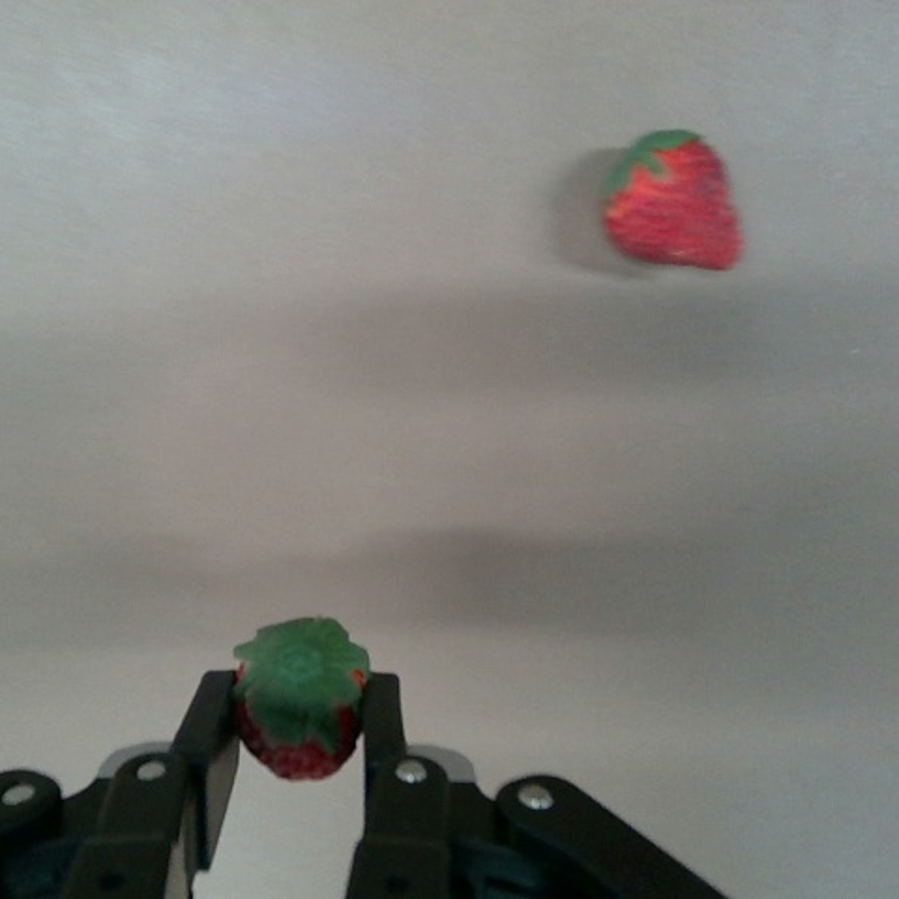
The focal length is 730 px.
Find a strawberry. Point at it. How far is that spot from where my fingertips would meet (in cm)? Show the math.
Where the fingertips would meet: pixel (303, 716), depth ≈ 16.4 cm
Strawberry: pixel (669, 210), depth ≈ 18.0 cm
Ahead = object depth - fingertip depth = 18.0 - 16.4 = 1.6 cm
Right of the fingertips ≈ 9.0 cm
Down from the fingertips ≈ -12.0 cm
Straight-line distance = sqrt(ahead^2 + right^2 + down^2) = sqrt(1.6^2 + 9.0^2 + (-12.0)^2) = 15.1 cm
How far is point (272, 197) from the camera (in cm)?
20.9
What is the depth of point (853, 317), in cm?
21.1
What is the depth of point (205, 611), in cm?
25.8
